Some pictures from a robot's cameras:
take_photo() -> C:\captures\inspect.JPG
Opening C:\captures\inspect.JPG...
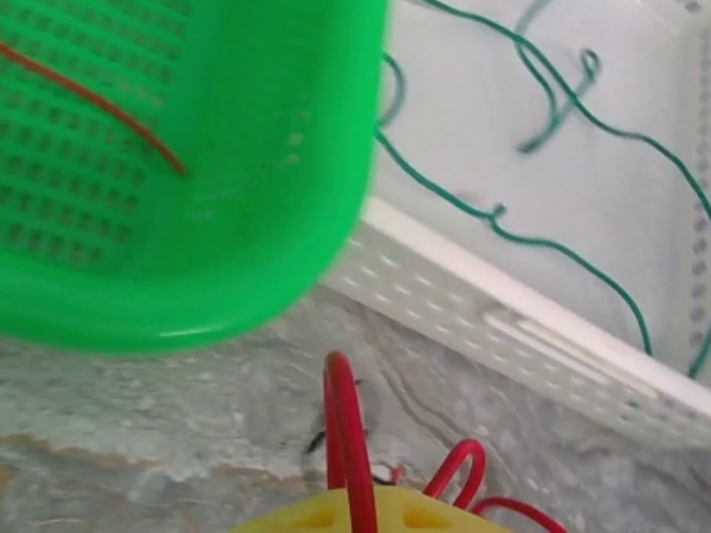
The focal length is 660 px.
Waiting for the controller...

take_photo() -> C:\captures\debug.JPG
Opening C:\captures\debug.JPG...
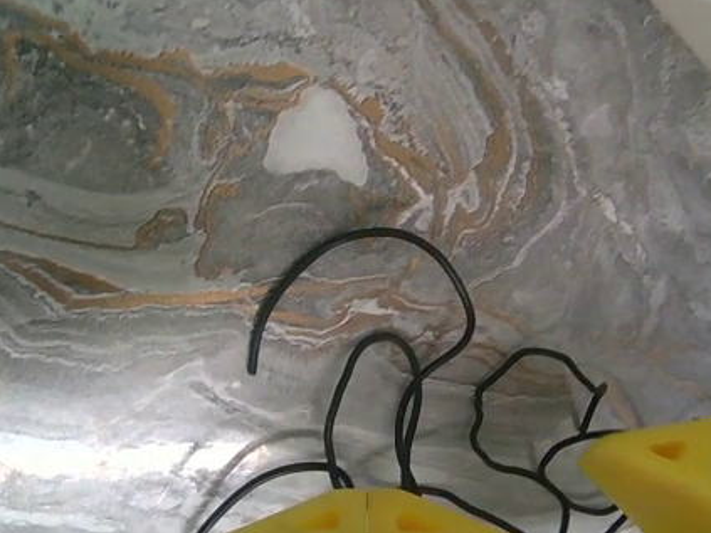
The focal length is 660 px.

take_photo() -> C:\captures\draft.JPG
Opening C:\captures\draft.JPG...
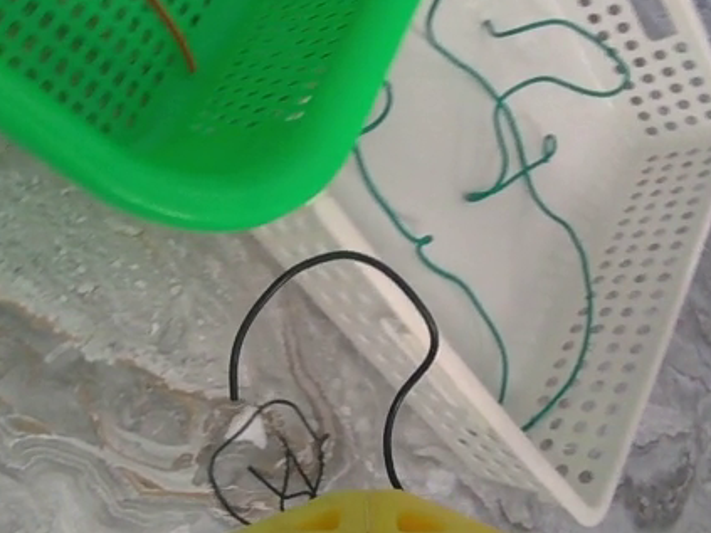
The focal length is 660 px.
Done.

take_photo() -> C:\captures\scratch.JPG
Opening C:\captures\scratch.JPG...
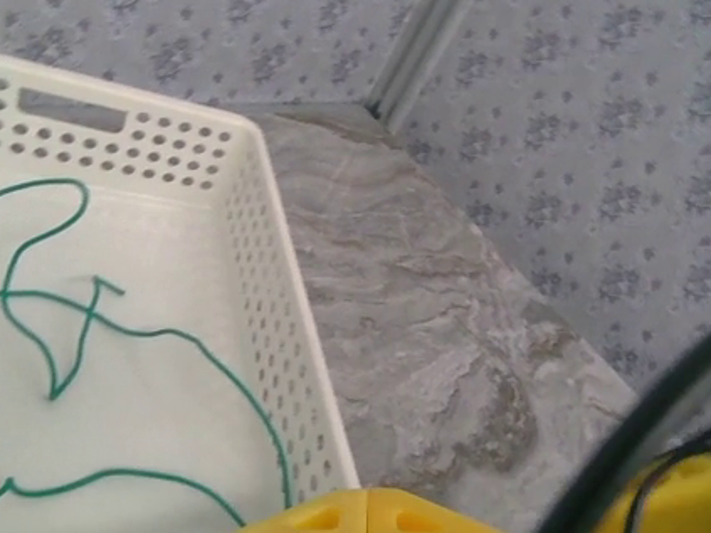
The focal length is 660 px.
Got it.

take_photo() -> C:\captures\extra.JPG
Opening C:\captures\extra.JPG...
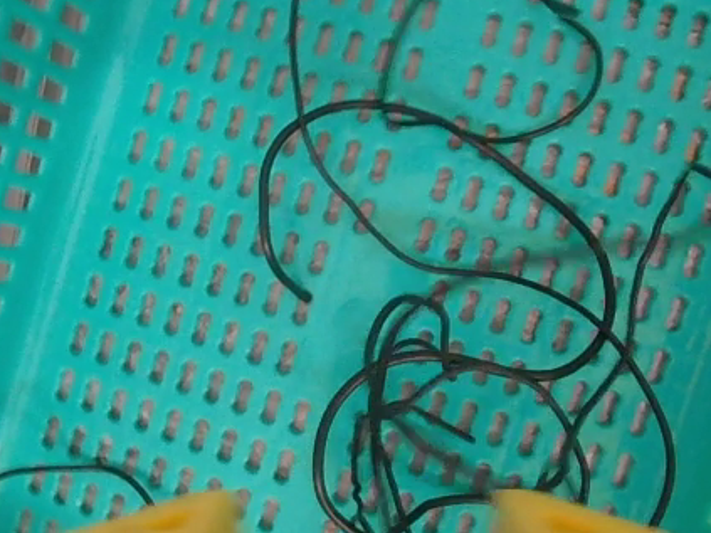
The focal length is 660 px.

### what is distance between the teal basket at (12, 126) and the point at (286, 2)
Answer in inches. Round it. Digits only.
3

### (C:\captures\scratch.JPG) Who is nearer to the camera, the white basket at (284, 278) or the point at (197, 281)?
white basket at (284, 278)

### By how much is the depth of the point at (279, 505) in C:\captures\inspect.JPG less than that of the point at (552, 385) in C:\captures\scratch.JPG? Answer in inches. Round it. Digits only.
13

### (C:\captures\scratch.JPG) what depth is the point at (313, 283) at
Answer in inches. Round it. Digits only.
21

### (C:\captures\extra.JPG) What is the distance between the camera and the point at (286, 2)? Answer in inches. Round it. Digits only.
8

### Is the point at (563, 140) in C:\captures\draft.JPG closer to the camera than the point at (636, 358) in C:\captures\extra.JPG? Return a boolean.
false

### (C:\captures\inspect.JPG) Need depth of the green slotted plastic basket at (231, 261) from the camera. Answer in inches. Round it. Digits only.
6

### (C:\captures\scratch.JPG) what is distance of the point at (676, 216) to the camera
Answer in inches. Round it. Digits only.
25

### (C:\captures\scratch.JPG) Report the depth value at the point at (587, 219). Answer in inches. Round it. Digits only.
28

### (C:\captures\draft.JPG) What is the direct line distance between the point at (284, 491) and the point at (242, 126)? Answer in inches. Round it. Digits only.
7

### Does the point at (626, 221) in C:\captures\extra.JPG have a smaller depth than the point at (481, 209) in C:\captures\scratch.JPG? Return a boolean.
true

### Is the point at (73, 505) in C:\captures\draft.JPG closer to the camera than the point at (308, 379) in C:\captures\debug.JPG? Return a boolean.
false

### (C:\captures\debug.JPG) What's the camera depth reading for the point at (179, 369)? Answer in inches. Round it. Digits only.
5

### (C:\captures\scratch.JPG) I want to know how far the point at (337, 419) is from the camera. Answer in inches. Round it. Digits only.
13

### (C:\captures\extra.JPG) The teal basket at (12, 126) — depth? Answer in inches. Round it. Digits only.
7

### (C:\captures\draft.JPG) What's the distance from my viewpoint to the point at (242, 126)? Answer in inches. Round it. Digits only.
10

